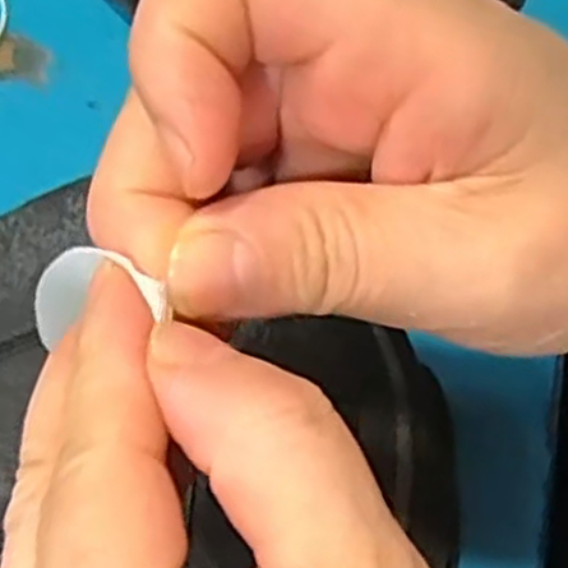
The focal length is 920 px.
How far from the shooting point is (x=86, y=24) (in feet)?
1.16

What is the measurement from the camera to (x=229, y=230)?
156 mm

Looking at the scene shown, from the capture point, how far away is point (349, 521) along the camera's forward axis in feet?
0.44

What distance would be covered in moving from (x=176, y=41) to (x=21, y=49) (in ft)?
0.74

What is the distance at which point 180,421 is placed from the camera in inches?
5.54

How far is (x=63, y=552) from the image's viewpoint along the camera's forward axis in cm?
12.5

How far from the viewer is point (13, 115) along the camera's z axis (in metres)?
0.34

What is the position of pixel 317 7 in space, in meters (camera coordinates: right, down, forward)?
(0.005, -0.041, 0.147)

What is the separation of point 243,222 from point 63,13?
9.02 inches

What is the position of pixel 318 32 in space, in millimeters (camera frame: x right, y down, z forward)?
(5, -38, 149)

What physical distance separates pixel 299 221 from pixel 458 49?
3.6 centimetres

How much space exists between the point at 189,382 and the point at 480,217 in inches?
2.22

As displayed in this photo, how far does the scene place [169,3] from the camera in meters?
0.14

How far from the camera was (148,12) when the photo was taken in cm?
14.5

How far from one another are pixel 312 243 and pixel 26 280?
0.14 m

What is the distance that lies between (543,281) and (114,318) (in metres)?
0.07

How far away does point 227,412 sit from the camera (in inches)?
5.40

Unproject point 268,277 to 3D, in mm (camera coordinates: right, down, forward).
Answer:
(-3, -1, 157)
